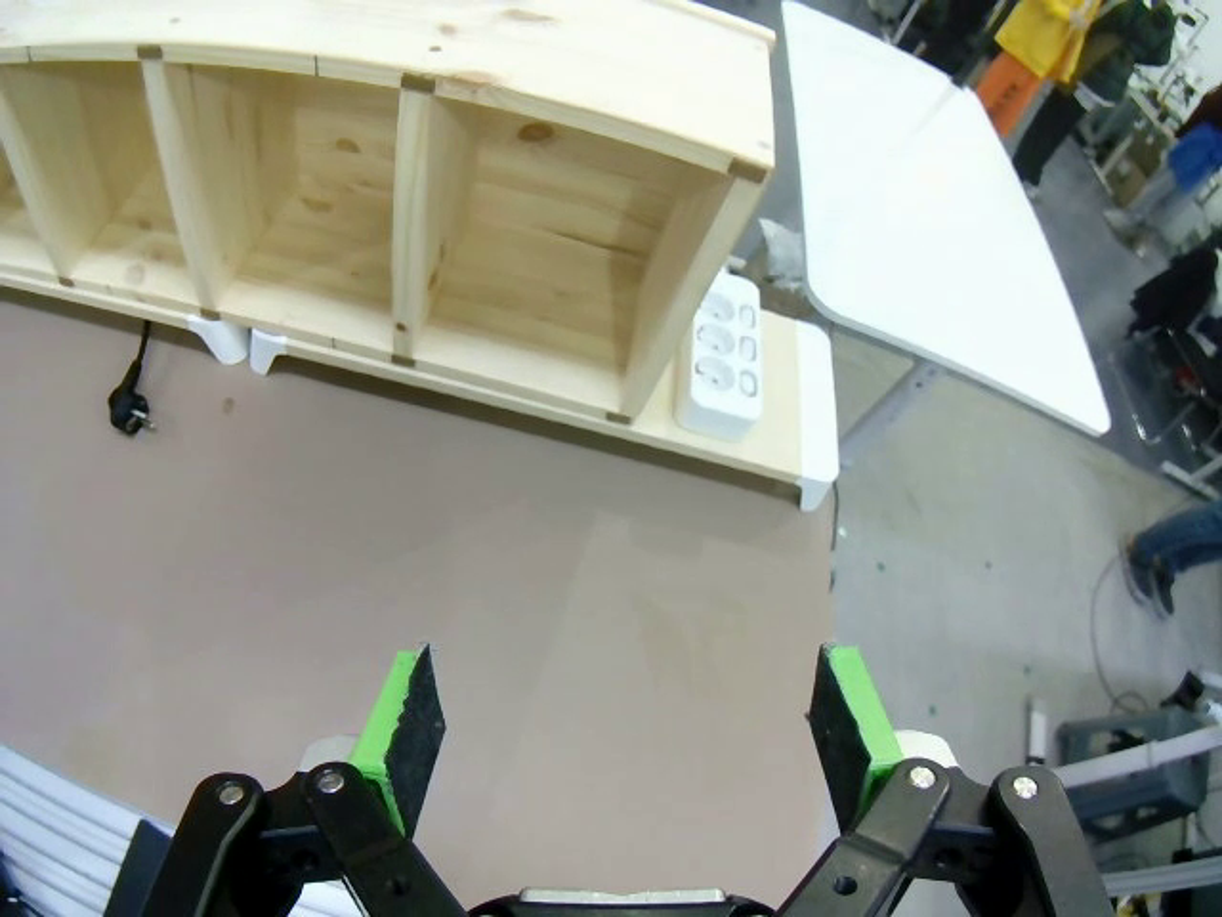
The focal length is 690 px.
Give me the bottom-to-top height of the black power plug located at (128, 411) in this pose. 2.5 cm.
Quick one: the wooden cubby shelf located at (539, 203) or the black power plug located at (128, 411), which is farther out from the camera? The wooden cubby shelf.
